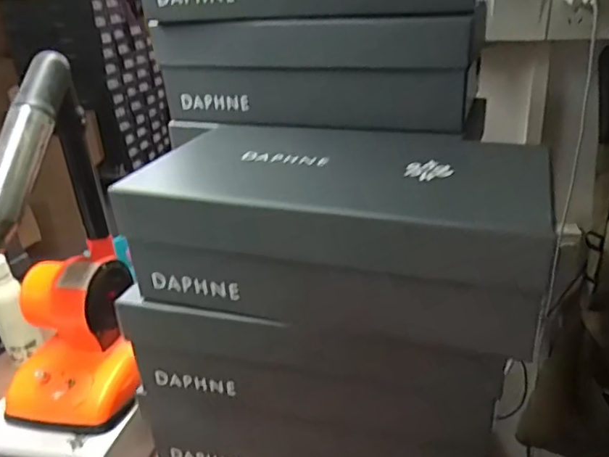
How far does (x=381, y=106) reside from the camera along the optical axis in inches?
19.36

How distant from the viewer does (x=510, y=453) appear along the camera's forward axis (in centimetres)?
104.6

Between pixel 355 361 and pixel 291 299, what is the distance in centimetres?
6.8

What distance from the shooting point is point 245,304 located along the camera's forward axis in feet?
1.330

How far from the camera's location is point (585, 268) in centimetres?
83.7

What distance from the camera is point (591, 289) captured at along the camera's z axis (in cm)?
83.4

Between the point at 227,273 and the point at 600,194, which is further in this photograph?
the point at 600,194

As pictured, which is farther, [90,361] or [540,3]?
[90,361]

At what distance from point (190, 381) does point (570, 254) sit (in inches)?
25.66

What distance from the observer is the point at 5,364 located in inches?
44.60

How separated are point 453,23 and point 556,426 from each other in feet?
2.777

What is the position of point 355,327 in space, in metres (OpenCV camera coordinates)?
(0.037, 0.070, 0.387)

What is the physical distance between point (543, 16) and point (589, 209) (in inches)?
12.30

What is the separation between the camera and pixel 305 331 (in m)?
0.403

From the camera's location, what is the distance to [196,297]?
16.46 inches

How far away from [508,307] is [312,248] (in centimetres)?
13.1

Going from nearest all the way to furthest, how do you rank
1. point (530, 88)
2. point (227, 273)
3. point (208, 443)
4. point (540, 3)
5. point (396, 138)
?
point (227, 273), point (396, 138), point (208, 443), point (540, 3), point (530, 88)

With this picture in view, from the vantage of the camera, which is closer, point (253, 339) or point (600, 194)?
point (253, 339)

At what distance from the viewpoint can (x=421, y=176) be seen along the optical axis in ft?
1.246

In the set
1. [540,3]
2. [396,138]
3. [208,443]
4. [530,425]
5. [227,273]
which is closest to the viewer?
[227,273]

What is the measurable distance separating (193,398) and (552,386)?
0.752m

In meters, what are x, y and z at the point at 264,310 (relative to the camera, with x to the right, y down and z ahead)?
(-0.029, 0.060, 0.403)

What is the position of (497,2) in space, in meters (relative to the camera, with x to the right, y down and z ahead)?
(0.260, -0.304, 0.717)
